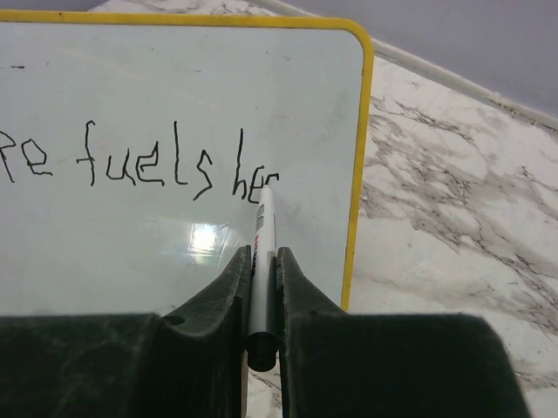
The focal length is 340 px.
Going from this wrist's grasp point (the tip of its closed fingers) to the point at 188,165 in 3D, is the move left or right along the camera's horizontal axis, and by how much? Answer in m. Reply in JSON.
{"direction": "left", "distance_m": 0.052}

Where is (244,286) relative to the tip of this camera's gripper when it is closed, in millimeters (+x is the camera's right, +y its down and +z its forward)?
(-5, 3, -48)

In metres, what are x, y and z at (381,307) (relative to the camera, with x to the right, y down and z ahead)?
(0.085, 0.082, 0.291)

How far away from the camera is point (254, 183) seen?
21.8 centimetres

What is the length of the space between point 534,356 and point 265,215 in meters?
0.26

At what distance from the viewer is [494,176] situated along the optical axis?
37.3 cm

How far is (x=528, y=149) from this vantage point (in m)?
0.40

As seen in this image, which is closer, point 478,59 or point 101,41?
point 101,41

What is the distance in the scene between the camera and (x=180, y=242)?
0.23 meters

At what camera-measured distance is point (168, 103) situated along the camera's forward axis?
7.87 inches

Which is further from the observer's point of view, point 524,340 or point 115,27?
point 524,340

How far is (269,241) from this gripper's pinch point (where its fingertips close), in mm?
7

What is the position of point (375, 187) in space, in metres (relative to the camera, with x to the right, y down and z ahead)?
(0.098, -0.025, 0.359)

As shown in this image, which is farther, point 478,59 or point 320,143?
point 478,59

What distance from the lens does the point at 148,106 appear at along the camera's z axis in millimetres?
200

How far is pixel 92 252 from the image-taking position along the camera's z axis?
0.23 meters

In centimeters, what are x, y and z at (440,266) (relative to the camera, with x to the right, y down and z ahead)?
(14.6, 5.1, 31.3)

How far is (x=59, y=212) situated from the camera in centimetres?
22.2

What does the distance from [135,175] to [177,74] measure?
0.07 metres

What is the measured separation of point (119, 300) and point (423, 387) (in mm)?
258

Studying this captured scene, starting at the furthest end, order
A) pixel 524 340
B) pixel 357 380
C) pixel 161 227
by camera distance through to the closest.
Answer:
1. pixel 524 340
2. pixel 161 227
3. pixel 357 380

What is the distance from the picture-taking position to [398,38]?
19.51 inches

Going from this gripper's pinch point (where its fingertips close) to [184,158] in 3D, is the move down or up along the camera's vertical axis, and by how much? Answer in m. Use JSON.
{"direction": "up", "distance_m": 0.052}

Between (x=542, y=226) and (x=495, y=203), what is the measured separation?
4.8 cm

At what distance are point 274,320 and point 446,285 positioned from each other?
0.829ft

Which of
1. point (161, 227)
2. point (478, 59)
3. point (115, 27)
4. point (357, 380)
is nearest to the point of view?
point (357, 380)

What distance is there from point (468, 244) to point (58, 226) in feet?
1.13
